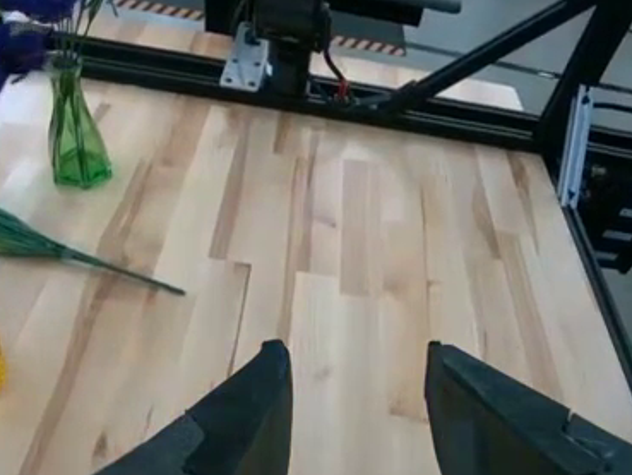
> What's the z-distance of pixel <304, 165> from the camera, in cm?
Maybe 66.3 cm.
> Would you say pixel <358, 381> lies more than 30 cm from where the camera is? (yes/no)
yes
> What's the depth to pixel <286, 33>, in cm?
That's 66.9 cm.
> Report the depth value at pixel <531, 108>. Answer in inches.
32.7 in.
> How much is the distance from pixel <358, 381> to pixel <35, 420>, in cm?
About 25.2 cm.
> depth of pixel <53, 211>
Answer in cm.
Around 54.6 cm.
